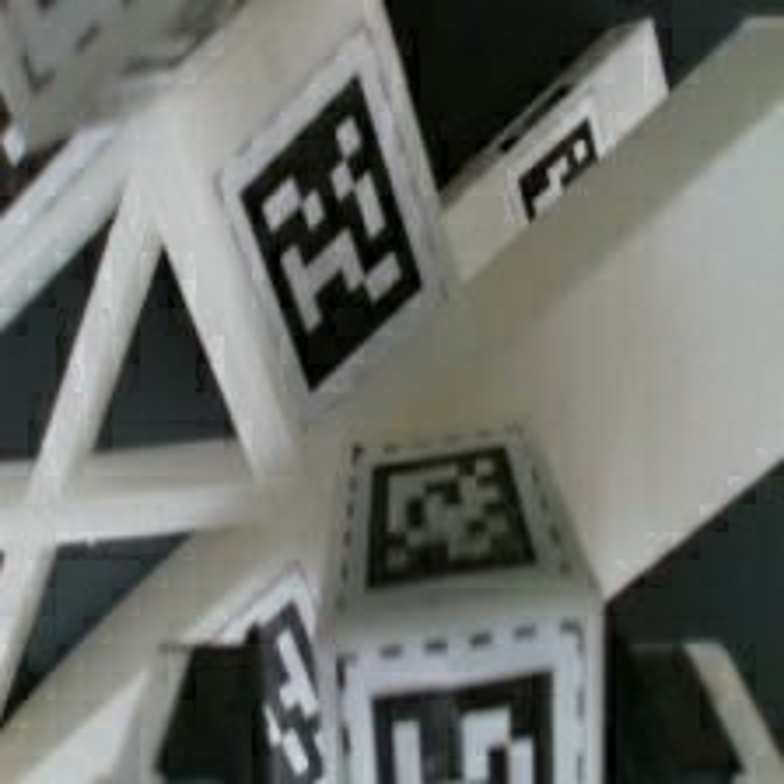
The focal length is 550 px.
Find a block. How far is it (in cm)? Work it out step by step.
Position in the image: (460, 638)
Opposite edges: (330, 605), (600, 605)
Span in the image = 600 - 330 = 270 px
Physical span ~ 2.9 cm
Distance from the camera = focal length * physical span / span in the image = 550 * 2.9 / 270 = 5.9 cm
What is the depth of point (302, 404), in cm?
8.8
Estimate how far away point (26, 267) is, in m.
0.087
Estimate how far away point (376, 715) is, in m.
0.060
